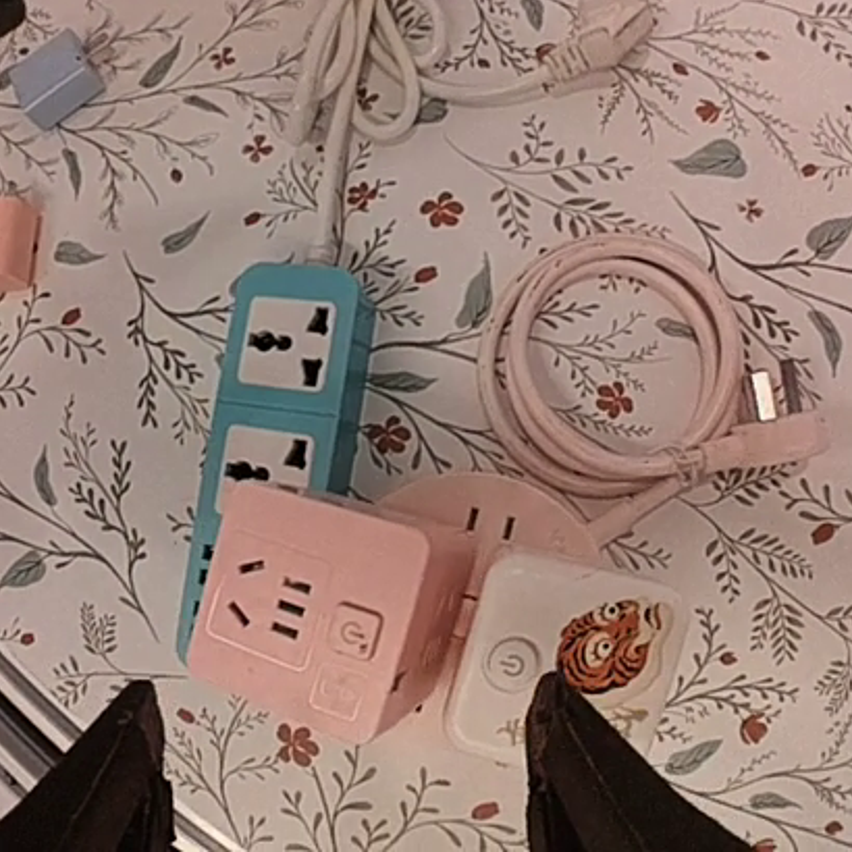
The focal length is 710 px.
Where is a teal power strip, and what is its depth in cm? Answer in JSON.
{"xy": [289, 412], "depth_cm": 25.5}
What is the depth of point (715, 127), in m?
0.27
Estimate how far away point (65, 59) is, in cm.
33.5
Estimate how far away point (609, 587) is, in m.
0.16
